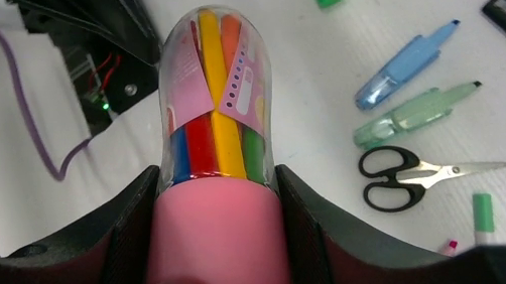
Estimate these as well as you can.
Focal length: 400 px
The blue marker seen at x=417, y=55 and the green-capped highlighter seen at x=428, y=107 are five centimetres apart.
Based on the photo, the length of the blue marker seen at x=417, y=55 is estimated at twelve centimetres.
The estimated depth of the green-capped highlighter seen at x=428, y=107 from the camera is thirty-four centimetres.
